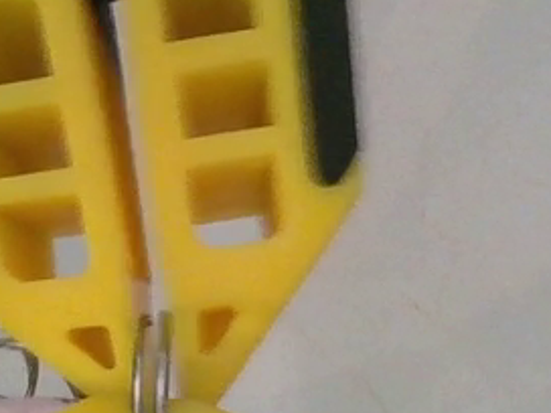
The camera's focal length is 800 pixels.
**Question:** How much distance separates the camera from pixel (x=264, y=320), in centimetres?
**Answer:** 10

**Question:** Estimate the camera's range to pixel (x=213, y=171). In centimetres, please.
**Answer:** 9

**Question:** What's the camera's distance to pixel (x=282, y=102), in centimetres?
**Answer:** 9

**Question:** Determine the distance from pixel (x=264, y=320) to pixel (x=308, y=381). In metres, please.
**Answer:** 0.22

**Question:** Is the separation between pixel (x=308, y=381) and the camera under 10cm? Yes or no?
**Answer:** No

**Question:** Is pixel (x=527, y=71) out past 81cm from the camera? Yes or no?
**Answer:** No

